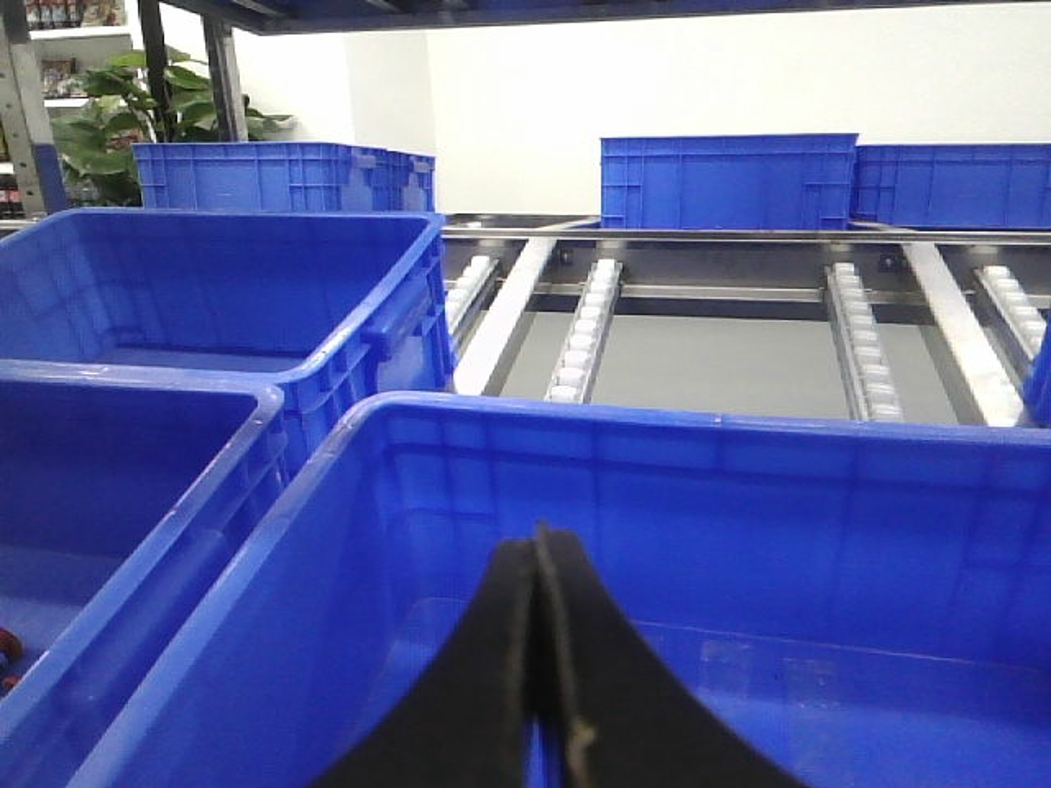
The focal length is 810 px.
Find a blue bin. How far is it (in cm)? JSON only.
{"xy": [316, 304], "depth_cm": 85.0}
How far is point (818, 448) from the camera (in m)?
0.434
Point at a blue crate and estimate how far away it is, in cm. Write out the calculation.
Location: (785, 181)
Endpoints: (601, 182), (851, 182)
Size in the image = 851 - 601 = 250 px
Physical size ≈ 42.6 cm
Distance from the camera = focal length * physical size / size in the image = 810 * 42.6 / 250 = 138.0 cm
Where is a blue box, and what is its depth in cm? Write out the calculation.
Location: (199, 176)
Endpoints: (140, 177), (386, 177)
Size in the image = 386 - 140 = 246 px
Physical size ≈ 50.4 cm
Distance from the camera = focal length * physical size / size in the image = 810 * 50.4 / 246 = 166.0 cm
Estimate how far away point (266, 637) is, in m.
0.376
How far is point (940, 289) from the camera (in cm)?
91.6
